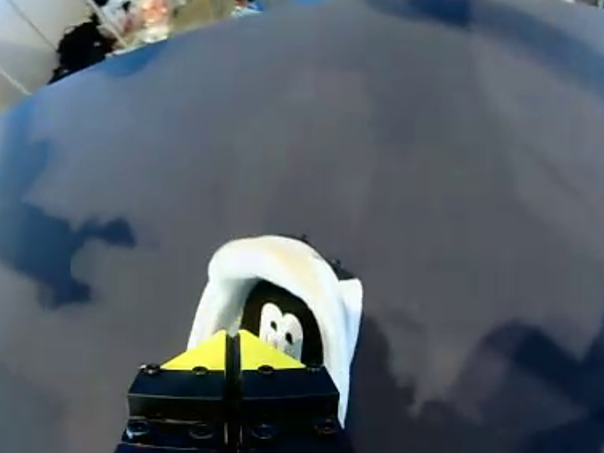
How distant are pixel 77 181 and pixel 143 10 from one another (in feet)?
6.607

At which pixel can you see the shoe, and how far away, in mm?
(326, 300), 149 mm

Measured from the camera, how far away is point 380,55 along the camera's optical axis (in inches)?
12.85

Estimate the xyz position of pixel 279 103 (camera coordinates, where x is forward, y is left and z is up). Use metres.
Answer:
(0.328, 0.020, 0.125)

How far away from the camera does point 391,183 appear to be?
27.3 centimetres

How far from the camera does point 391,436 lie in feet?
0.670

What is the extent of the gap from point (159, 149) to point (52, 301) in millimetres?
216

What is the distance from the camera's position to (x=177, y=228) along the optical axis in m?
0.299

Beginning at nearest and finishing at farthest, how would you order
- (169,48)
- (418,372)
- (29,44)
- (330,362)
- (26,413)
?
1. (330,362)
2. (418,372)
3. (26,413)
4. (169,48)
5. (29,44)

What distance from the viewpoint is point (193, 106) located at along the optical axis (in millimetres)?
354

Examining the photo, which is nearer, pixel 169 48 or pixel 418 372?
pixel 418 372

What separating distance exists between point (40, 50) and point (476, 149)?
2.636m

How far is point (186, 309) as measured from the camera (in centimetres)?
26.8

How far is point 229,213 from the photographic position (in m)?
0.293

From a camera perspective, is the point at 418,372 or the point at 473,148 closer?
the point at 418,372

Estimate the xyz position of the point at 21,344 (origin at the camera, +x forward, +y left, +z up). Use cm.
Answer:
(28.3, 32.3, -15.3)

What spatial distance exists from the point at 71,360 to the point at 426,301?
0.334m

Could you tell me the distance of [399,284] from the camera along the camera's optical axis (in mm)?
244
